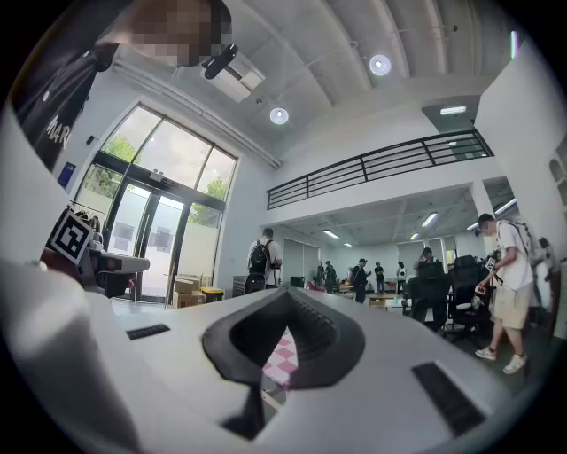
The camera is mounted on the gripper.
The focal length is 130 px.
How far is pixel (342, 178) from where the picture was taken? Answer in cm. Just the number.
304.1
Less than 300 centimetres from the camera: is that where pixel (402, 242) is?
No.
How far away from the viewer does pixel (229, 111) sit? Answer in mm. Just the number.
3517
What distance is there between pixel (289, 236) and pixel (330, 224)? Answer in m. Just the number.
1.747
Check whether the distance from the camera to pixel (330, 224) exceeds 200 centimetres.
Yes.
